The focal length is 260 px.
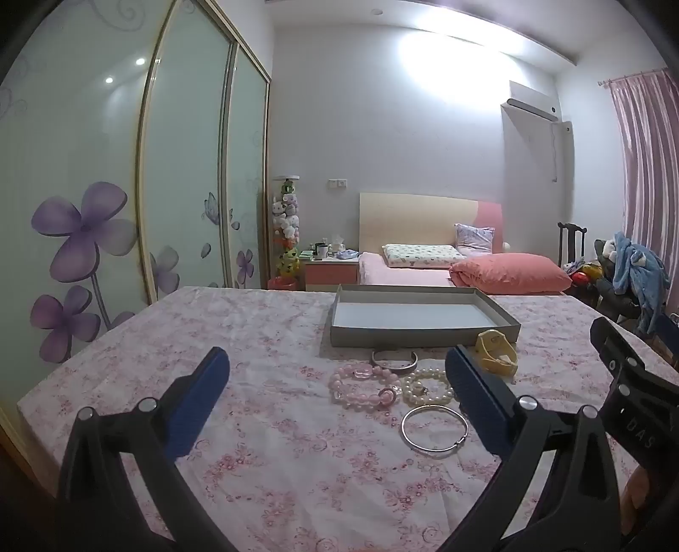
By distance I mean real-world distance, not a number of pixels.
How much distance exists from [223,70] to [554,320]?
209.3 cm

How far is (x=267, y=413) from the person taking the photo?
0.246m

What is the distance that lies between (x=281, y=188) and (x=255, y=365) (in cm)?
213.3

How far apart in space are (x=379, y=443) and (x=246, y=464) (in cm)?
12.6

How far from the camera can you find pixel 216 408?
24.2 centimetres

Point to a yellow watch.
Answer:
(497, 351)

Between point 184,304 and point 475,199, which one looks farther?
point 475,199

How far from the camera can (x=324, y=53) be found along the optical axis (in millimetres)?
1930

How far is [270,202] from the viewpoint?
2.294 meters

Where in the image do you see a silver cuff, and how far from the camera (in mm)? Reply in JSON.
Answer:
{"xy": [395, 360], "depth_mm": 353}

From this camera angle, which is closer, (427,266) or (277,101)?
(427,266)

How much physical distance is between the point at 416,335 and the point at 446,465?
21.3 centimetres

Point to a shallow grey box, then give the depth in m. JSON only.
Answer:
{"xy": [420, 317], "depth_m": 0.482}

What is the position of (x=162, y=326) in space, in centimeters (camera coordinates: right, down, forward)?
(-33.9, 9.5, 41.2)

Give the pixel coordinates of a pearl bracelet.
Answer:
[425,384]

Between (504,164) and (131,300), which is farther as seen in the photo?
(504,164)

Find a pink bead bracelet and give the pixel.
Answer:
(365, 384)

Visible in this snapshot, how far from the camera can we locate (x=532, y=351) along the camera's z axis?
0.334 metres

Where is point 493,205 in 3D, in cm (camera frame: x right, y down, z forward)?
(154.2, -71.7, 220.8)

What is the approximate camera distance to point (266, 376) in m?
0.309

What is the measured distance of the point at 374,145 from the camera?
2.192 m

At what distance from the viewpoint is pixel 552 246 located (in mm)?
2317

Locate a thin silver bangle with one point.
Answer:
(435, 430)
